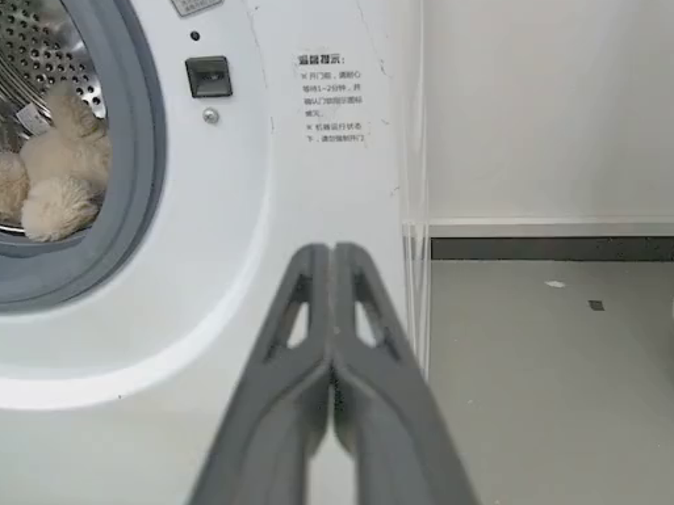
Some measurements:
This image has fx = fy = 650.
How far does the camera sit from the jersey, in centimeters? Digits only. Not in frame
